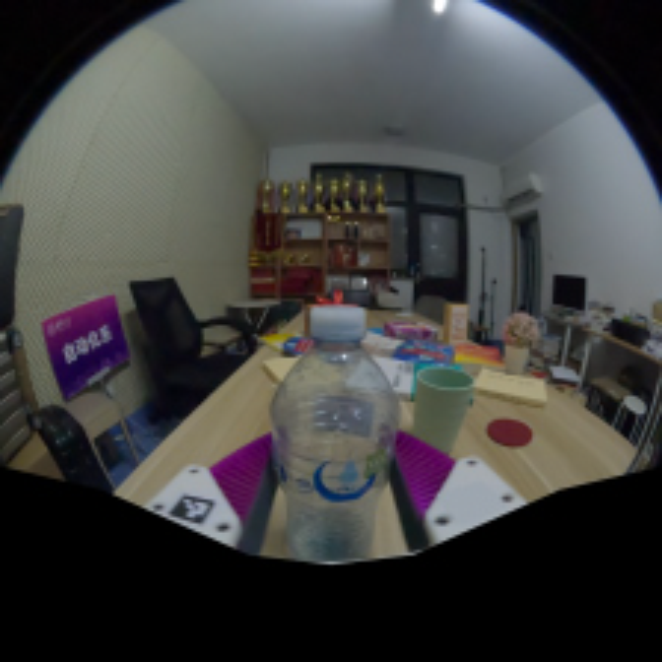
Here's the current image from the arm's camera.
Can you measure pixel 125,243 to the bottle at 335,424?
5.7 ft

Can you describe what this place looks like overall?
It looks like an office or workroom with a long wooden table covered in assorted items, with a clear plastic bottle held in front by a gripper. Behind it is a shelf topped with a row of golden trophies, next to dark-framed glass doors or windows. Black chairs and a purple sign are on the left, and a cluttered desk with a monitor is on the right.

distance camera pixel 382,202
10.3 ft

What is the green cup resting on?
The wooden table

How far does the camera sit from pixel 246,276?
10.7 ft

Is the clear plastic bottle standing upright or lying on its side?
Standing upright

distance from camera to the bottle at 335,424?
0.3 ft

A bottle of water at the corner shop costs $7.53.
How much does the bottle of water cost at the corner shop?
The bottle of water costs $7.53.

